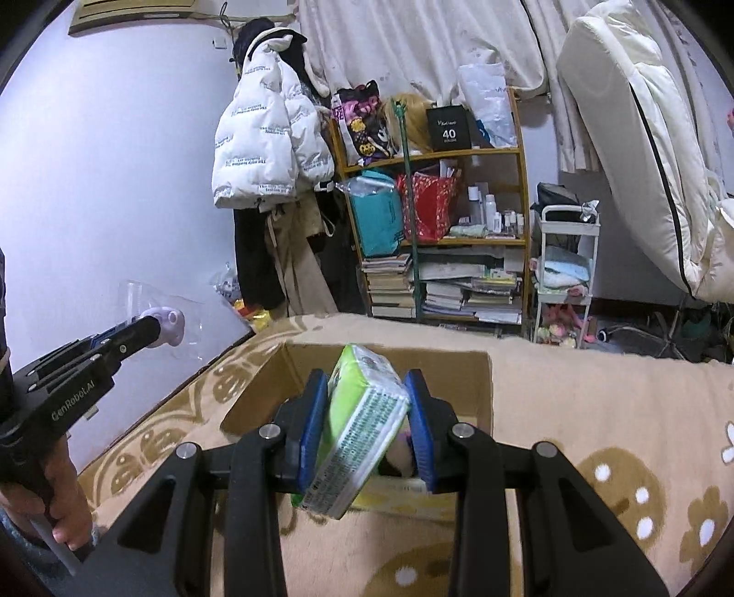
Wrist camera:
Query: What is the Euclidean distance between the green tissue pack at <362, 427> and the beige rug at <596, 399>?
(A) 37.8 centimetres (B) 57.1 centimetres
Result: A
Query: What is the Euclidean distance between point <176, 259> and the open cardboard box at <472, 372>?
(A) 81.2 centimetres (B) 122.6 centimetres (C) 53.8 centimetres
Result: B
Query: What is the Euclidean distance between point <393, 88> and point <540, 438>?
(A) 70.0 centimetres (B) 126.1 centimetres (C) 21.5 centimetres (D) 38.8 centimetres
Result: B
